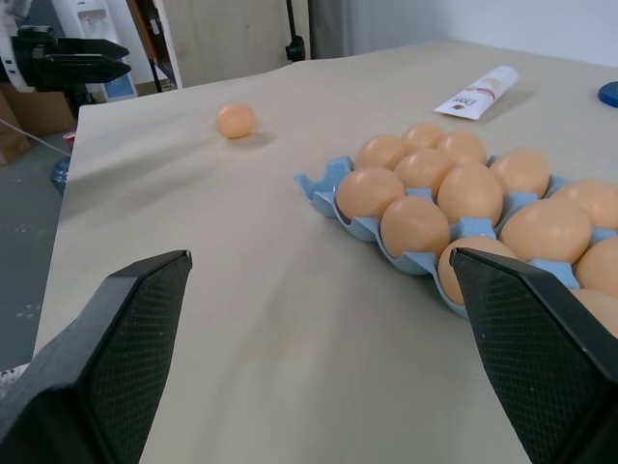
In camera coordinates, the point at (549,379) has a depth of 2.5 in.
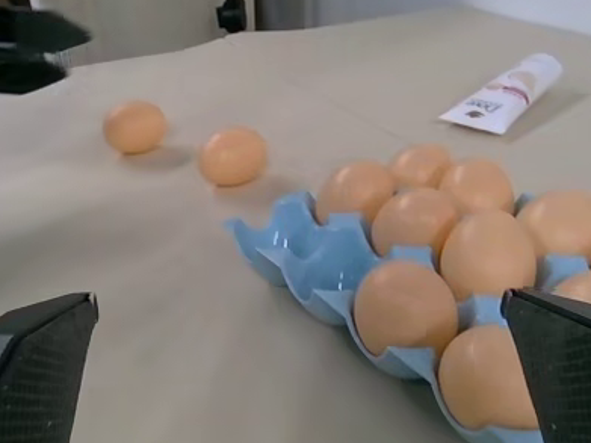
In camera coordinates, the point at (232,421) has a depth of 9.8 in.
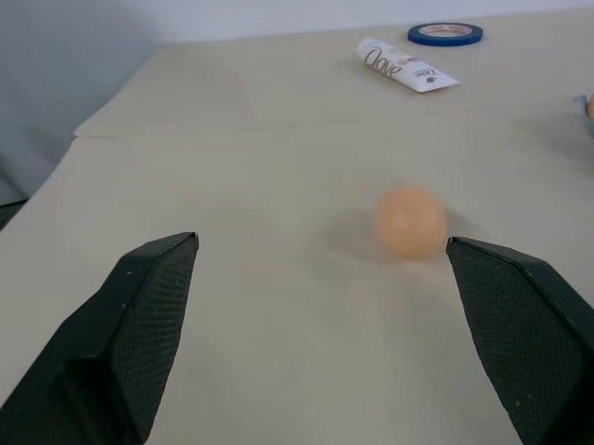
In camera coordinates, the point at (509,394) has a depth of 2.9 in.
